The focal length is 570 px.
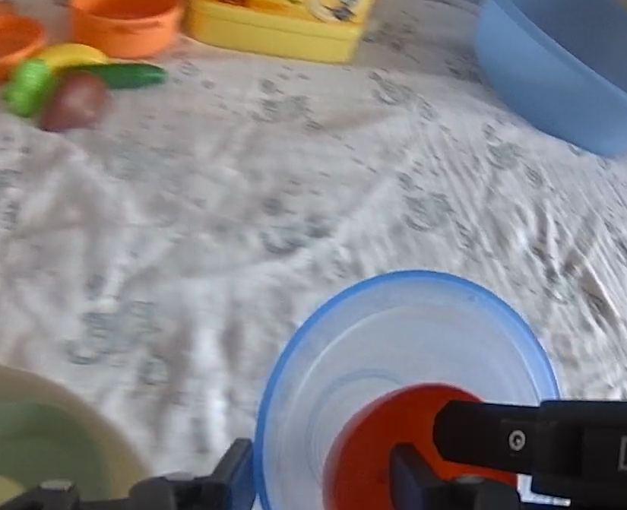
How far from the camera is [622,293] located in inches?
14.92

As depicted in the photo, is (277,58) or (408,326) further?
(277,58)

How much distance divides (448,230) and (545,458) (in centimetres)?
28.3

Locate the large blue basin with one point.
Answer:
(582, 64)

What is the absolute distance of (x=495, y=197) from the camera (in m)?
0.41

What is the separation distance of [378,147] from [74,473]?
0.988 ft

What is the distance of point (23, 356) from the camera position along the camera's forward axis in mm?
232

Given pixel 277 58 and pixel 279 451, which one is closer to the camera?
pixel 279 451

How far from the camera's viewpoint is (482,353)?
6.34 inches

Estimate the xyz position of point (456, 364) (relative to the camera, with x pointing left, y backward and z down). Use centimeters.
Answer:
(-4.2, -15.9, 3.1)

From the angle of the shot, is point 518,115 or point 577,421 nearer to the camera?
point 577,421

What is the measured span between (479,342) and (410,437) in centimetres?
3.7

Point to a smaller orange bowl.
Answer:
[364,488]

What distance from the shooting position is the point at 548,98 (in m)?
0.47

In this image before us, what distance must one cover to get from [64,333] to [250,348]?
90 mm

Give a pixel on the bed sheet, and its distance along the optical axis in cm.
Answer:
(240, 209), 33.0 cm

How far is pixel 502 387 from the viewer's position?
15.9 centimetres

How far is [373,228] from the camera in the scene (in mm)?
349

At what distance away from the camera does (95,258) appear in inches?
10.93

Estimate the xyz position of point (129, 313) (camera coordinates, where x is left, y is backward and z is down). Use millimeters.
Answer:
(89, -263, 27)
